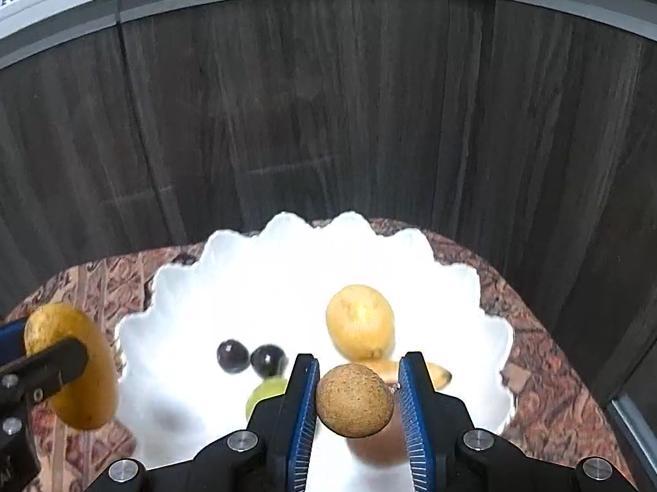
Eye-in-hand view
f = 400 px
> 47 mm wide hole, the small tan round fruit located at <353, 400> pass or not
Yes.
